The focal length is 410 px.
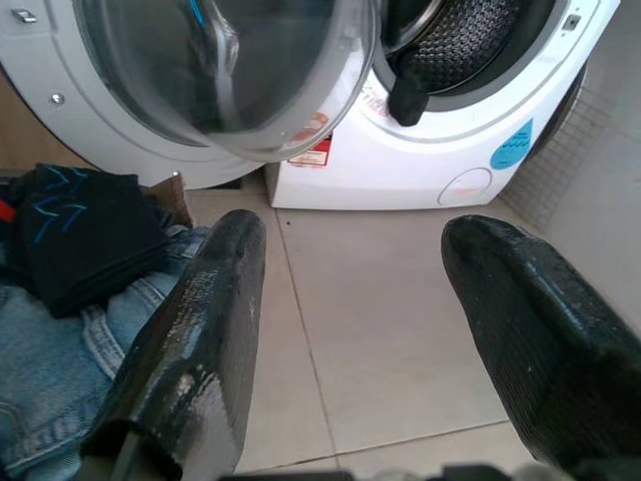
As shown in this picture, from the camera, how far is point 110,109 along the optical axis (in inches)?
15.25

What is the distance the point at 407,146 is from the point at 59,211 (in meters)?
0.589

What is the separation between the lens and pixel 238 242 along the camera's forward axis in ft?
0.257

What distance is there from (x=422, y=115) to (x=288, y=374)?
0.493m

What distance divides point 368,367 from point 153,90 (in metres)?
0.482

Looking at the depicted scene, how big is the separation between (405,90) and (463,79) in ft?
0.570

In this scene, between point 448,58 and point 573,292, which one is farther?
point 448,58

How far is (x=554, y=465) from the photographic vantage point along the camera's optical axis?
0.063 m

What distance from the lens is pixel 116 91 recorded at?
0.378 meters

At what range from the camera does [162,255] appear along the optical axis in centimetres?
27.6

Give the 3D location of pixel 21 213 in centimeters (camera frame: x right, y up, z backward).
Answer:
(-22.0, 1.3, -29.5)

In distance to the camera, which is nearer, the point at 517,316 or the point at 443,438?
the point at 517,316

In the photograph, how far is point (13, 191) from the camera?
13.40 inches

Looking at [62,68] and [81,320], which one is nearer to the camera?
[81,320]

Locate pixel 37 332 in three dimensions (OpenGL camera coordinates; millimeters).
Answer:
(-170, -60, -240)

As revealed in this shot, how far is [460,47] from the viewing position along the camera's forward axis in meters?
0.752

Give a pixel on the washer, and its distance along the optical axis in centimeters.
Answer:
(442, 151), 77.9 centimeters

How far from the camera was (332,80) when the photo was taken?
0.439 m
